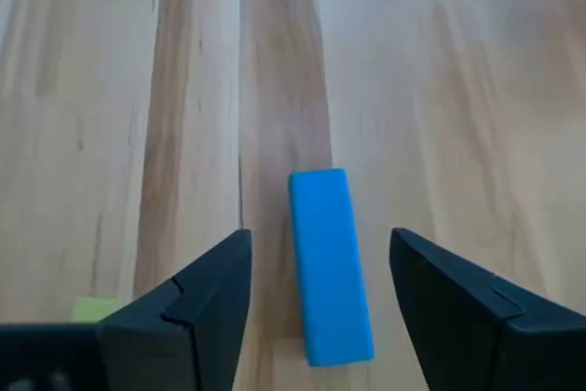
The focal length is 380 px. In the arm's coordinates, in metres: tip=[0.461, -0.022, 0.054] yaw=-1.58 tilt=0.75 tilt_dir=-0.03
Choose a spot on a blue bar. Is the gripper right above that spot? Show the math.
Blue bar: pixel (324, 266)
Spot straight below the gripper: (312, 268)
Offset right in the image: about 0.005 m
Offset up in the image: about 0.001 m
Image right, in the arm's axes = (cos(yaw), sin(yaw)) = (cos(-1.58), sin(-1.58)) = (-0.009, -1.000)
Image up, in the arm's axes = (-sin(yaw), cos(yaw)) = (1.000, -0.009)
Move = offset right * image right + offset up * image up = 0.005 * (-0.009, -1.000) + 0.001 * (1.000, -0.009) = (0.001, -0.005) m
Goal = tip + move = (0.461, -0.022) + (0.001, -0.005) = (0.462, -0.027) m
Length of the move = sqrt(0.001^2 + (-0.005)^2) = 0.005 m
Lined up (within 0.02 m)? 0.005 < 0.02, so yes
